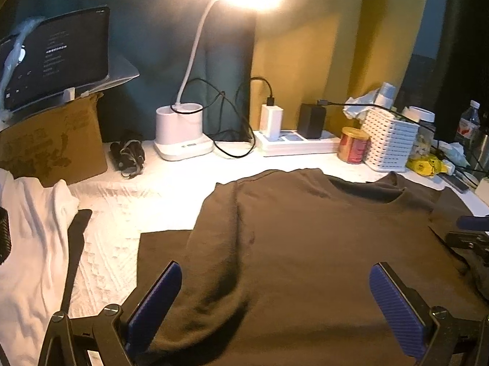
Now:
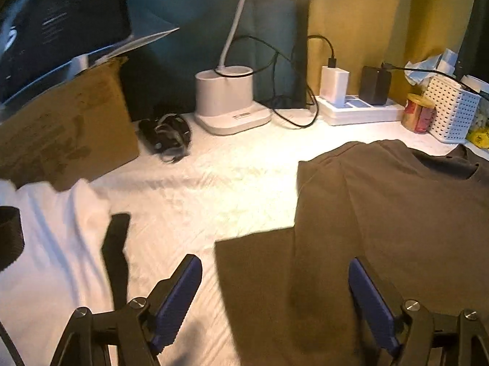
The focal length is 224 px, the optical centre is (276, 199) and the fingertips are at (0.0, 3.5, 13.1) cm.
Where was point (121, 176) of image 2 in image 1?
[90, 183]
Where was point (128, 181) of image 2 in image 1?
[94, 187]
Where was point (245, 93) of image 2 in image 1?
[195, 127]
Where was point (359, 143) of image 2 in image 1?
[278, 170]
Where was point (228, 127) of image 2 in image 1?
[175, 155]
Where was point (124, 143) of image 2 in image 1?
[95, 159]
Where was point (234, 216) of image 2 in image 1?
[160, 219]
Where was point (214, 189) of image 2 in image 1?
[152, 199]
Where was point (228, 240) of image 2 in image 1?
[150, 233]
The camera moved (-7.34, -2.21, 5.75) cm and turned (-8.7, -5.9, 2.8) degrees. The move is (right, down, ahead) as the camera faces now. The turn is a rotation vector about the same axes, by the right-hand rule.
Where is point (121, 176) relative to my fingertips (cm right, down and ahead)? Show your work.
In image 1: (90, 183)
Lens distortion: too large to triangulate
Depth ≈ 20.6 cm
Right of the camera ≈ -17.5 cm
Down from the camera ≈ -2.6 cm
Offset = (right, down, depth) - fingertips = (-17.5, -2.6, 20.6) - (0.0, 3.5, 13.1) = (-17.5, -6.1, 7.5) cm
Between the fingers? no
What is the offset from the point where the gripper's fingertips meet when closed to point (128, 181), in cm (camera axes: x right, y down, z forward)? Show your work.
In image 1: (94, 187)
Lens distortion: too large to triangulate
Depth ≈ 20.3 cm
Right of the camera ≈ -16.0 cm
Down from the camera ≈ -2.0 cm
Offset = (right, down, depth) - fingertips = (-16.0, -2.0, 20.3) - (0.0, 3.5, 13.1) = (-16.0, -5.5, 7.2) cm
Between the fingers? no
